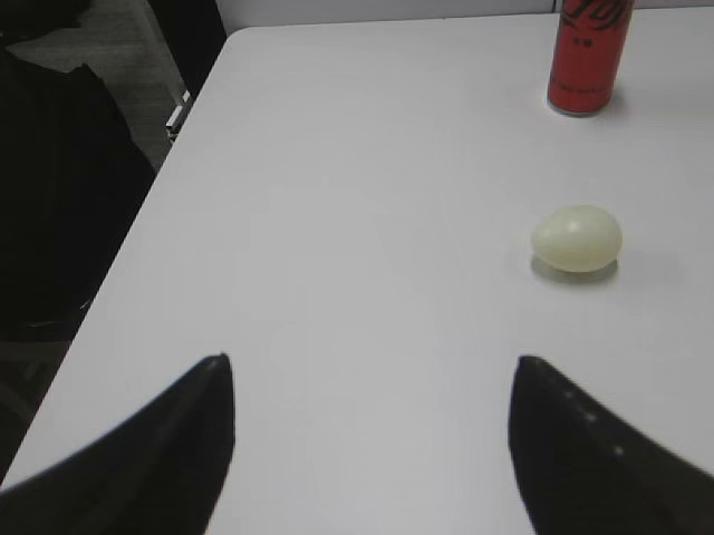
which nearer the pale egg @ <576, 237> or point <31, 260> - the pale egg @ <576, 237>
which nearer the red cola can @ <586, 55> or point <544, 280> - point <544, 280>
which nearer point <329, 324> or point <428, 177> - point <329, 324>
which nearer point <520, 236> or point <248, 157> - point <520, 236>
point <358, 303> distance from lens - 0.384m
the pale egg @ <576, 237> to point <520, 236> dist - 0.059m
Distance (point <31, 260>, the red cola can @ <586, 55>) - 0.654m
